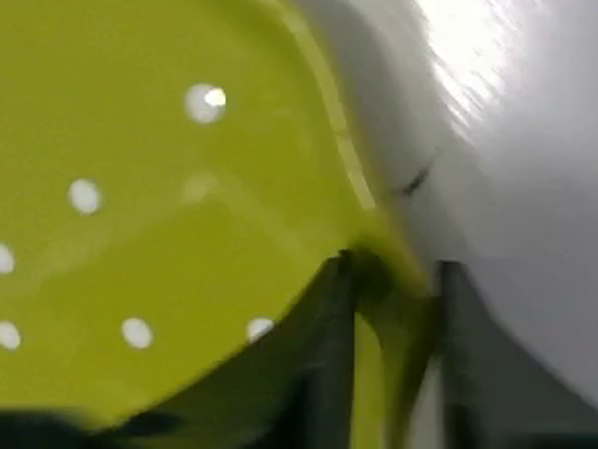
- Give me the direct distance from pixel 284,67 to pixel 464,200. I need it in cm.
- about 4.1cm
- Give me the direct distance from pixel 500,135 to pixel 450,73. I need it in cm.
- about 1.4cm
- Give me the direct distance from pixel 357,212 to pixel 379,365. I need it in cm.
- about 3.2cm
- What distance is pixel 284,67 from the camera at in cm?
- about 14.5cm
